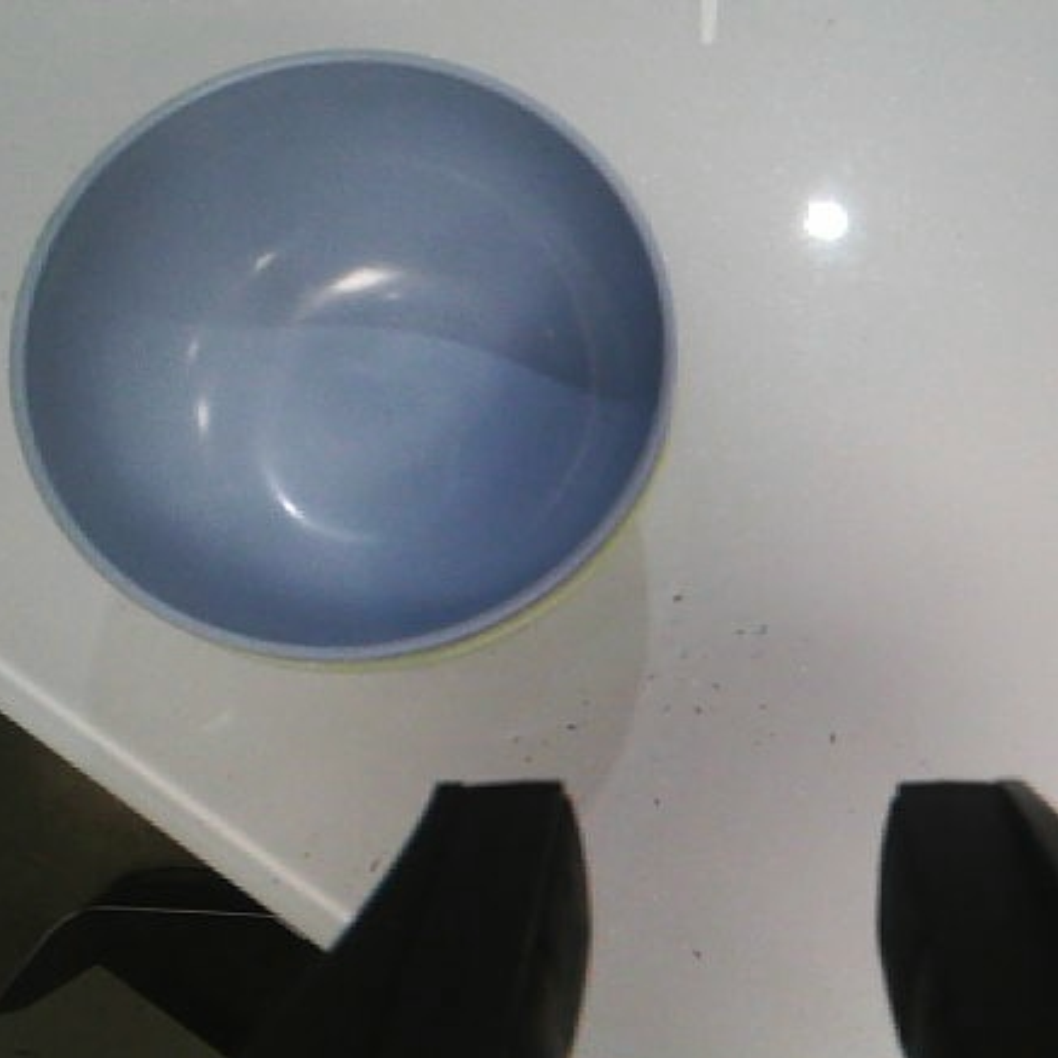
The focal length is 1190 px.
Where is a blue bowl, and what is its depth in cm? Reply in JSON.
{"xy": [342, 328], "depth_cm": 31.0}
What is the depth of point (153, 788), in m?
0.30
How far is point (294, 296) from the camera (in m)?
0.30
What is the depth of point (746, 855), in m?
0.29
